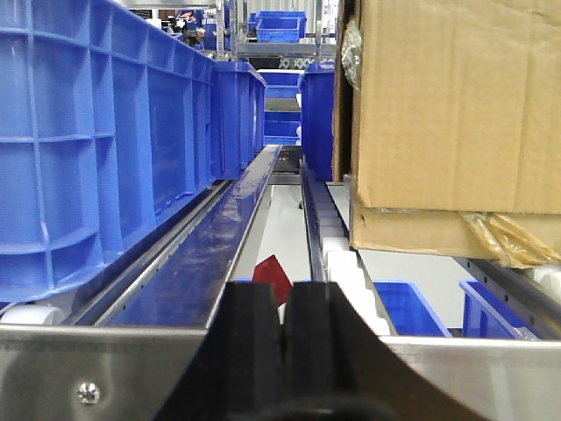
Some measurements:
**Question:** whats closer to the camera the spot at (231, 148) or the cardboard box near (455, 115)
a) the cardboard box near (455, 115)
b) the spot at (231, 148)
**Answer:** a

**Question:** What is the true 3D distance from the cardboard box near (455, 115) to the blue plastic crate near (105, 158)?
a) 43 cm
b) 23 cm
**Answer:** b

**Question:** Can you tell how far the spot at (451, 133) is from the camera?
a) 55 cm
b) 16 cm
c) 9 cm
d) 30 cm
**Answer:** d

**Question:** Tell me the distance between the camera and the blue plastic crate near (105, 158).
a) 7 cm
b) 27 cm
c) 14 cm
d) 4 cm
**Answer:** b

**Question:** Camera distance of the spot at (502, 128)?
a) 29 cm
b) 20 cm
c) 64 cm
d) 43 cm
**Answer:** a

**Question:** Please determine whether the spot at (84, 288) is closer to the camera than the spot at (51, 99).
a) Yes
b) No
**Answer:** b

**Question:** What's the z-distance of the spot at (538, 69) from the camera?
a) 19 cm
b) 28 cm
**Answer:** b

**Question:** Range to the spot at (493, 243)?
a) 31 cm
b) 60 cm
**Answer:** a

